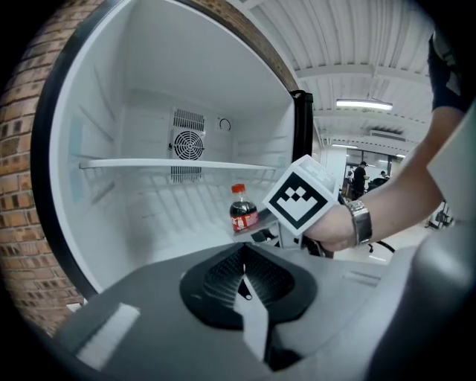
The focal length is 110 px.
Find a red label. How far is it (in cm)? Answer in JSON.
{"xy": [240, 222], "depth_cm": 22.5}
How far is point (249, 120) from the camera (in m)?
0.338
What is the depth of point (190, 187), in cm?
30.4
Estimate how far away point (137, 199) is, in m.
0.207
